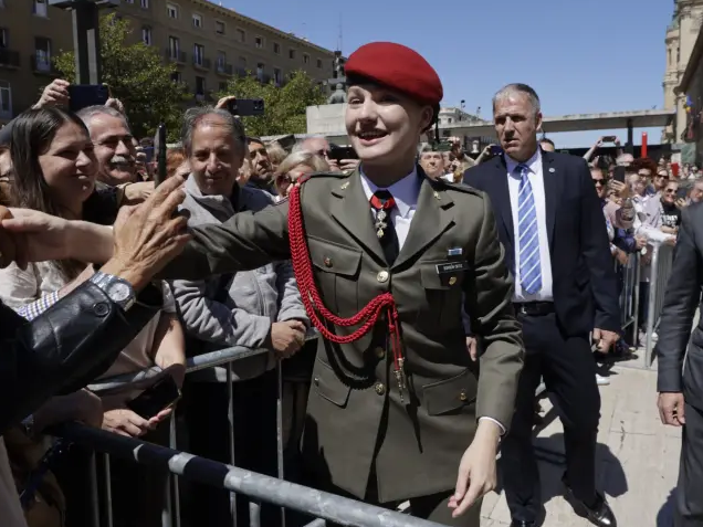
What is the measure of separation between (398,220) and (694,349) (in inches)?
62.5

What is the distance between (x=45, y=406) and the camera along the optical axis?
1.91 meters

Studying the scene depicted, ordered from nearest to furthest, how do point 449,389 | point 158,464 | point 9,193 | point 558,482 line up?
point 158,464 < point 449,389 < point 9,193 < point 558,482

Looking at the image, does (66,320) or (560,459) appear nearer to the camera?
(66,320)

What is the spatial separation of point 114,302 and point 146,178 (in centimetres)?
412

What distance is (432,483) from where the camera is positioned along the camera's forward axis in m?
1.95

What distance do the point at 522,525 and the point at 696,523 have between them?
969mm

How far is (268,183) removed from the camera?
6314 mm

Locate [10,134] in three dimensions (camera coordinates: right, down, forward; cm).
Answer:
(-130, -49, 254)

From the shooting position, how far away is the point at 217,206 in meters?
3.03

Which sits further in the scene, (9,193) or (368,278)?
(9,193)

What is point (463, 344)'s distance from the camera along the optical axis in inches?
79.8

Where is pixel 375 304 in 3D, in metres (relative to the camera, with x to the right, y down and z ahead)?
(0.07, 0.12, 1.88)

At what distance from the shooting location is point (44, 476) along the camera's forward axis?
188 cm

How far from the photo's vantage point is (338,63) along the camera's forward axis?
42.0 feet

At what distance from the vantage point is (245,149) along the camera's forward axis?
10.6 feet

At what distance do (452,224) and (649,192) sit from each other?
32.2ft

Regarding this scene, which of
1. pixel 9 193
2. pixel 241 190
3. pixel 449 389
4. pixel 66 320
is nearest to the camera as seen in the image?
pixel 66 320

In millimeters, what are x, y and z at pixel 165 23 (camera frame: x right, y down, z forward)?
(-12634, -16312, 44921)

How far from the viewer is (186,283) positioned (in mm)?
2793

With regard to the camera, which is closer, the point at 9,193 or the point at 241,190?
the point at 9,193

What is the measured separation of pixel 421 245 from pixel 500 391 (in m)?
0.46

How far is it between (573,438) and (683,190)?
1475 centimetres
